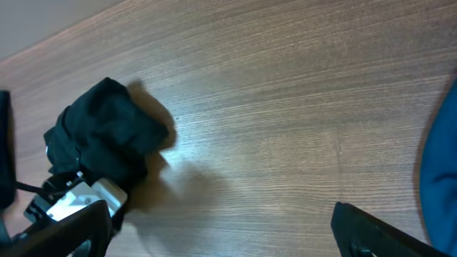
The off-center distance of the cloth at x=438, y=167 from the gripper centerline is 21.4cm right.
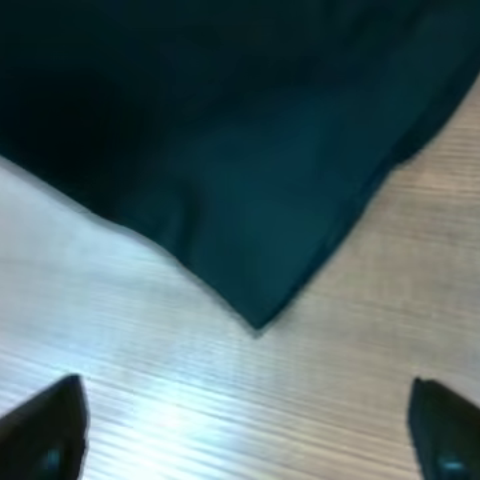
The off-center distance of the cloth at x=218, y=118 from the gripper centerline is 2.3cm left.
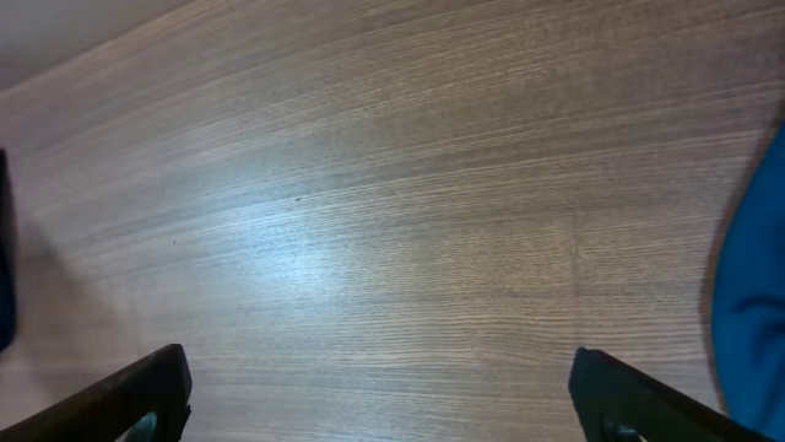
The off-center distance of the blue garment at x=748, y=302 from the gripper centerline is 21.2cm right.
